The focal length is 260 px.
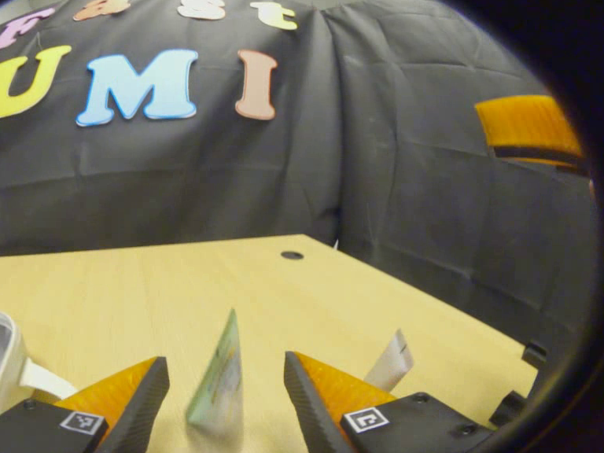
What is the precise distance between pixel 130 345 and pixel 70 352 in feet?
0.273

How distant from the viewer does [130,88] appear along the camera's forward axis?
0.552 metres

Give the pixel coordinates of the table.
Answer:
(130, 287)

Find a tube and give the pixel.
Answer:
[219, 377]

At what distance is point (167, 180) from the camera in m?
0.685

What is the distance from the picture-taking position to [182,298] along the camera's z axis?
356mm

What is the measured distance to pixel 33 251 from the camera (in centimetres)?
45.8

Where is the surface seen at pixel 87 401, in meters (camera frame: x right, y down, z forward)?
(-0.078, 0.082, 0.048)

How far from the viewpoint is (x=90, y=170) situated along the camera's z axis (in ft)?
1.763

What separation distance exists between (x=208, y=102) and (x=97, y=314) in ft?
2.496

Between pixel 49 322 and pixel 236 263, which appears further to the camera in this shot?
pixel 236 263

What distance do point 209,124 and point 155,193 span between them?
0.306 m

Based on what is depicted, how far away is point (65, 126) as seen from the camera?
17.88 inches

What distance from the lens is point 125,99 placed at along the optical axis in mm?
556

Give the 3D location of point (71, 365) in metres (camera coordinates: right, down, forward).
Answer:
(-0.240, 0.178, 0.148)

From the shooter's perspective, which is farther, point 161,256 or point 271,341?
point 161,256

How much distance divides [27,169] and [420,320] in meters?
1.115

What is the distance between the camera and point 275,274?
19.97 inches

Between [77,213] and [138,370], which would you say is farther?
[77,213]
